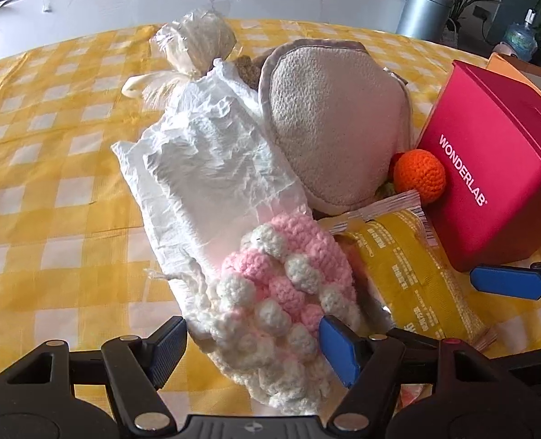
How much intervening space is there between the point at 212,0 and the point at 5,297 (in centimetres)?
162.0

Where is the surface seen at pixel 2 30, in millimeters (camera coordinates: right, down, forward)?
(-1309, -990, 1089)

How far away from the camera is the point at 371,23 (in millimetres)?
1598

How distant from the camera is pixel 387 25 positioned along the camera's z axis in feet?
5.31

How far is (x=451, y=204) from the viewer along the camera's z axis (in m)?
0.24

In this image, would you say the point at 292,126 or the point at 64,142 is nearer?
the point at 292,126

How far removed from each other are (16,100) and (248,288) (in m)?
0.38

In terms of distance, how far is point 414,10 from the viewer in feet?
4.59

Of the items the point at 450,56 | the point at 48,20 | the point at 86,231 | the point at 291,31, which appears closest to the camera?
the point at 86,231

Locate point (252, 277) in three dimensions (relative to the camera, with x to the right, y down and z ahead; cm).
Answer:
(-0.8, 2.7, 15.6)

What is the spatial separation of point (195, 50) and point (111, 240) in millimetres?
147

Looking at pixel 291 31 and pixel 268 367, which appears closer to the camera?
pixel 268 367

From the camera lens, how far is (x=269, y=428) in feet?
0.19

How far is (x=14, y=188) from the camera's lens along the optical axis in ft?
0.75

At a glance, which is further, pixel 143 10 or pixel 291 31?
pixel 143 10

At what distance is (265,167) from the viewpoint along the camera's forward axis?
175 millimetres

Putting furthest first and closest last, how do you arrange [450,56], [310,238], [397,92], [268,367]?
[450,56]
[397,92]
[310,238]
[268,367]

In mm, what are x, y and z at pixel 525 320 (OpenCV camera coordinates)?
(216, 79, 215)

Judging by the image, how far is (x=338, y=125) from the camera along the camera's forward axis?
0.21 m

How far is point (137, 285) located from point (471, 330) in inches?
8.14

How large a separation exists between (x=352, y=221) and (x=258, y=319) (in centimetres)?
9.2

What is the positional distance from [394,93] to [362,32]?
1.167ft

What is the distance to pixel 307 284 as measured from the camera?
162 millimetres
